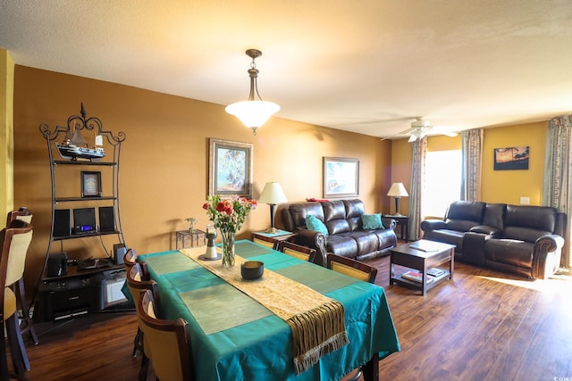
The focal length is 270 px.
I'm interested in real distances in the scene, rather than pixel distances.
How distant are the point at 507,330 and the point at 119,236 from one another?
4135mm

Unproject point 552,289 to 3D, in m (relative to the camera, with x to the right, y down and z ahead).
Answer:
(3.47, 1.29, 3.54)

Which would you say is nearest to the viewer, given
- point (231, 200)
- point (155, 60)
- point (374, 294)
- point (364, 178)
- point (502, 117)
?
point (374, 294)

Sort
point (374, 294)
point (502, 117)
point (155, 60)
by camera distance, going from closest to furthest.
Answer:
1. point (374, 294)
2. point (155, 60)
3. point (502, 117)

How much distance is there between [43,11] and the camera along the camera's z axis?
5.77 ft

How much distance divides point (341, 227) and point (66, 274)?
3861mm

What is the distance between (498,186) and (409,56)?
4.30 m

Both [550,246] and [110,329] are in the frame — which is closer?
[110,329]

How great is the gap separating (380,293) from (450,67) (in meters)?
2.24

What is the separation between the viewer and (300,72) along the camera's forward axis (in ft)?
8.96

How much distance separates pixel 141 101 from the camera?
3.26 metres

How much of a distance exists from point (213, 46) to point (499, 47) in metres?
2.30

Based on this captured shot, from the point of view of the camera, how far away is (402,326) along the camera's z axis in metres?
2.65

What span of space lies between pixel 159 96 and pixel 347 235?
3482 mm

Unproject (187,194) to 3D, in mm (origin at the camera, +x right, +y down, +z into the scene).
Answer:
(-1326, 60, 3654)

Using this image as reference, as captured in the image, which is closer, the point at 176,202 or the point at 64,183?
the point at 64,183

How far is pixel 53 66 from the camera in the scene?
2627 mm

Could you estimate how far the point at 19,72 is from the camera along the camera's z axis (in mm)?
2600

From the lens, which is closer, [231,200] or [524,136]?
[231,200]

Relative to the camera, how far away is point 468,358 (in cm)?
218

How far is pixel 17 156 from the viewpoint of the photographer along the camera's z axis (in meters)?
2.62

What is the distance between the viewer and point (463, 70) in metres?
2.64

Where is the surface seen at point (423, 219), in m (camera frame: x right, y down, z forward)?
(3.17, 0.66, 6.30)
